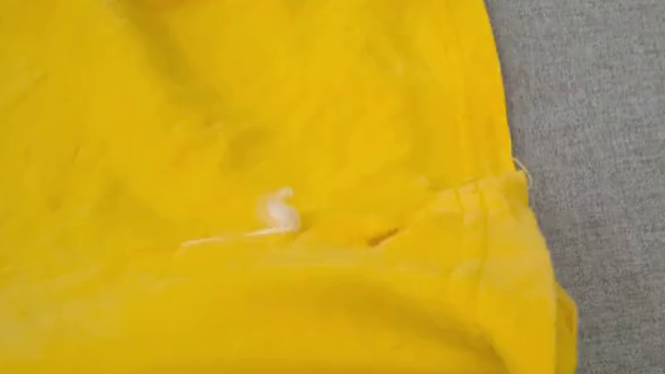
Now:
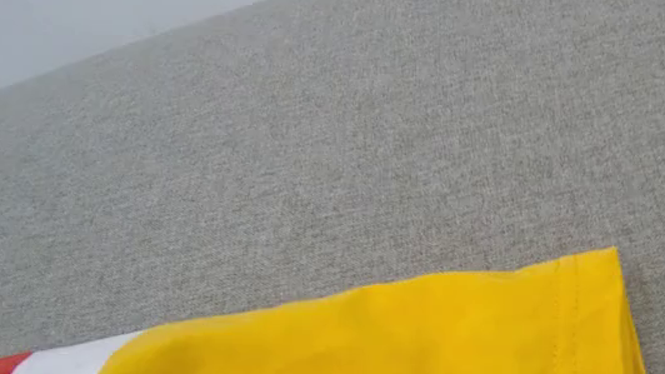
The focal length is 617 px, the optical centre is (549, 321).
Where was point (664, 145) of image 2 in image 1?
[635, 134]
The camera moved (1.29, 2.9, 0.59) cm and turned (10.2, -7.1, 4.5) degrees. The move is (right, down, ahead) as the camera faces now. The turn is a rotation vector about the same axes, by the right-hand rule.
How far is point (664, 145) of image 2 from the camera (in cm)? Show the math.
Same point in image 1: (635, 134)
Lens distortion: small
Corrected for the turn = (635, 134) rotated by (-10.2, 7.1, -4.5) degrees = (699, 237)
Parallax in y = 237 − 145 = 92 px
Pixels from centre = 237 − 321 = -84 px
Depth = (focal length × move down − pixels from centre × move ahead) / parallax = (617 × 2.9 − (-84) × 0.59) / 92 = (1789.3 − (-49.56)) / 92 = 1838.86 / 92 = 20.0 cm
